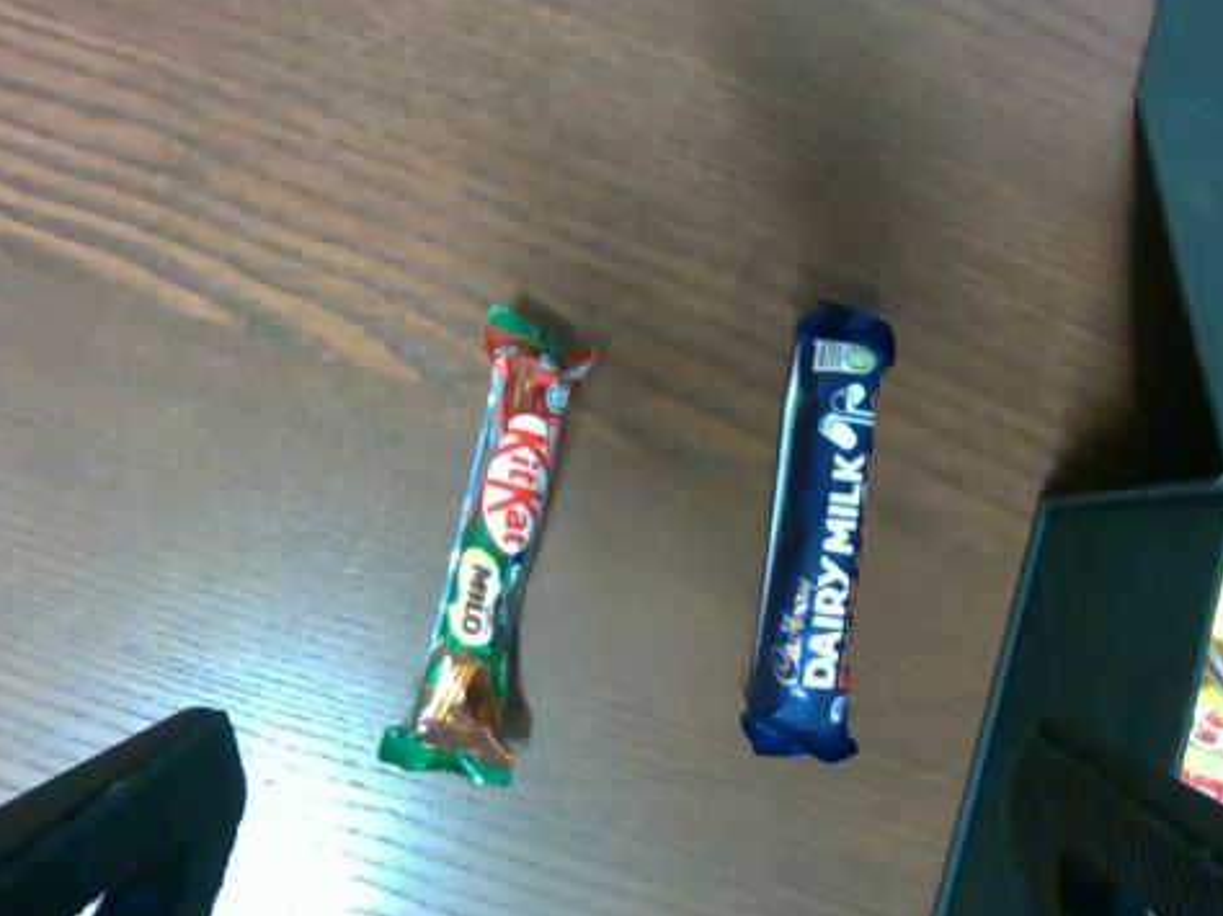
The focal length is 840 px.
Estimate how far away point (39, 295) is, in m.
0.26
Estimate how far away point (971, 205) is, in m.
0.30
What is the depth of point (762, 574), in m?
0.28
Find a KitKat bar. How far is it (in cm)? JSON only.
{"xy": [496, 553], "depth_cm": 24.1}
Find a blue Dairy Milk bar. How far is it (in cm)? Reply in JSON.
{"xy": [824, 535], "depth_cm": 25.9}
